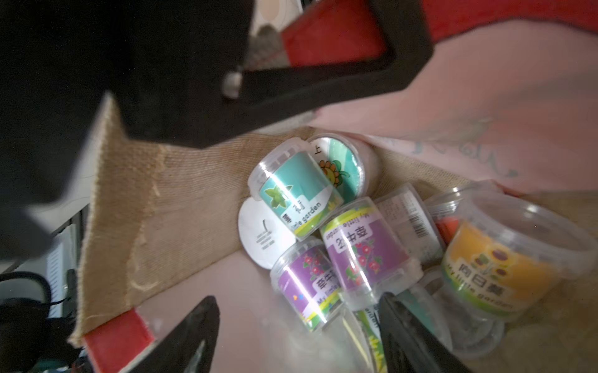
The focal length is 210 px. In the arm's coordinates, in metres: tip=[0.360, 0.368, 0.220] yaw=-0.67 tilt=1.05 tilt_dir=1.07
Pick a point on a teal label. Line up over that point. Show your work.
Teal label: at (297, 192)
Going straight down, the gripper lands at: (332, 315)
Error right in the image ≈ -0.010 m
Error up in the image ≈ 0.075 m
Image right, in the arm's axes = (cos(yaw), sin(yaw)) = (cos(-0.67), sin(-0.67)) = (0.784, -0.621)
Image up, in the arm's axes = (-sin(yaw), cos(yaw)) = (0.621, 0.784)
Move = error right × image right + error up × image up = -0.010 × (0.784, -0.621) + 0.075 × (0.621, 0.784) = (0.039, 0.065) m
Goal = tip + move = (0.360, 0.368) + (0.039, 0.065) = (0.399, 0.433) m
Length of the move = √(0.039² + 0.065²) = 0.076 m
Lined up to begin with (within 0.02 m)? 0.076 ≥ 0.02, so no
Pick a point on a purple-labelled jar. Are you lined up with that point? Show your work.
Purple-labelled jar: at (374, 267)
Going straight down, the gripper lands at: (332, 315)
Error right in the image ≈ 0.039 m
Error up in the image ≈ 0.026 m
Image right, in the arm's axes = (cos(yaw), sin(yaw)) = (cos(-0.67), sin(-0.67)) = (0.784, -0.621)
Image up, in the arm's axes = (-sin(yaw), cos(yaw)) = (0.621, 0.784)
Move = error right × image right + error up × image up = 0.039 × (0.784, -0.621) + 0.026 × (0.621, 0.784) = (0.047, -0.004) m
Goal = tip + move = (0.360, 0.368) + (0.047, -0.004) = (0.407, 0.364) m
Length of the move = √(0.047² + (-0.004)²) = 0.047 m
Lined up (within 0.02 m)? 0.047 ≥ 0.02, so no
